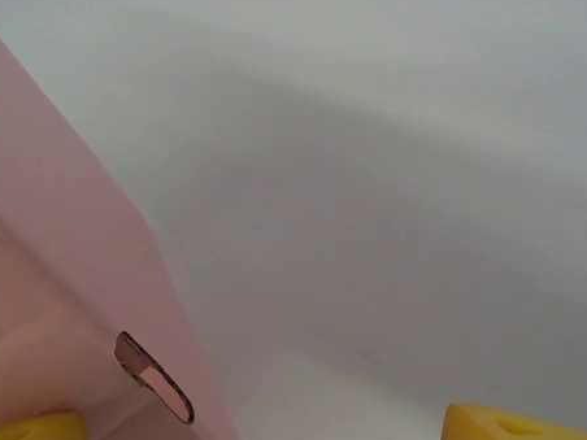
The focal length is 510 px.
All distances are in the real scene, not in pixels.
The distance of the point at (x=229, y=100) from the point at (x=286, y=60) is about 5.0 centimeters.
Of the point at (x=286, y=60) and the point at (x=404, y=239), the one in front from the camera's view is the point at (x=404, y=239).
By my estimate, the point at (x=229, y=100) is 36.2 centimeters from the camera.
The depth of the point at (x=427, y=231) exceeds that of the point at (x=564, y=392) by 5.4 centimeters.
